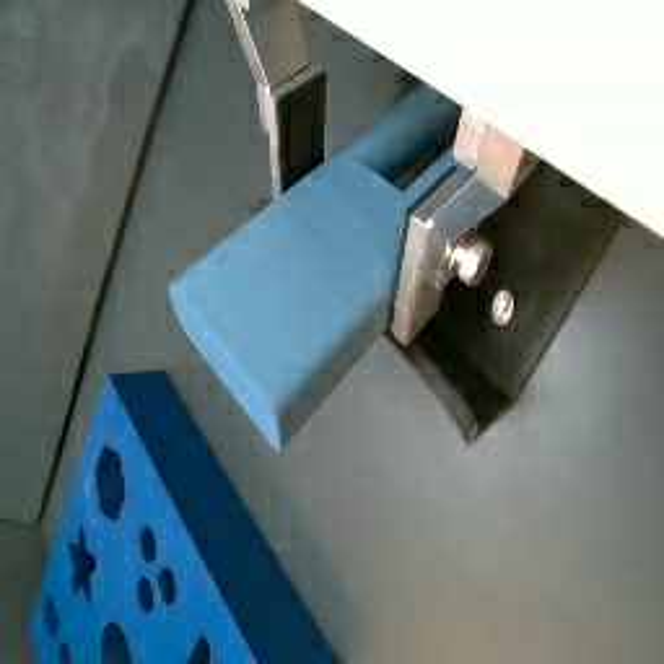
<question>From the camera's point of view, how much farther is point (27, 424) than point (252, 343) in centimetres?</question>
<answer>Approximately 30.4 cm.</answer>
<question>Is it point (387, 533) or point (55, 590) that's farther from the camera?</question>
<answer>Point (55, 590).</answer>
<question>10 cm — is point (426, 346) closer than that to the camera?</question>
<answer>No.</answer>
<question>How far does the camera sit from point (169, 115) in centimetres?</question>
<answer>Approximately 34.5 cm.</answer>
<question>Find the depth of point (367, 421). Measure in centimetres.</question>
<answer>Approximately 23.9 cm.</answer>
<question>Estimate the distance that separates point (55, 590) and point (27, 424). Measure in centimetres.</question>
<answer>Approximately 14.7 cm.</answer>
